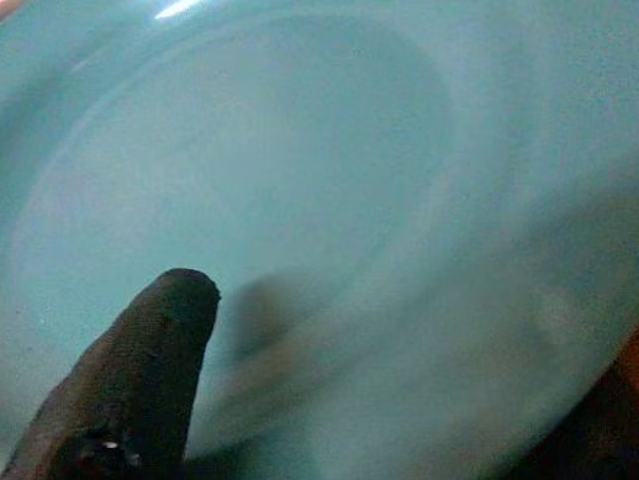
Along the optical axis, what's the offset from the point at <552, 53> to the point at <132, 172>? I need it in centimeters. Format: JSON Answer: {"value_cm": 4.9}
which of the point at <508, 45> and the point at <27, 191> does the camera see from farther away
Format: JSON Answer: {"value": "point at <27, 191>"}
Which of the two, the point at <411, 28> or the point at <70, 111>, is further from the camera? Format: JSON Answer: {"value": "point at <70, 111>"}
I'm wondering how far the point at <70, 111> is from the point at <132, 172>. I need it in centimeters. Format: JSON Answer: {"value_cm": 5.0}
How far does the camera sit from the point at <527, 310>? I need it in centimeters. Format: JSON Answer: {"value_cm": 7.1}
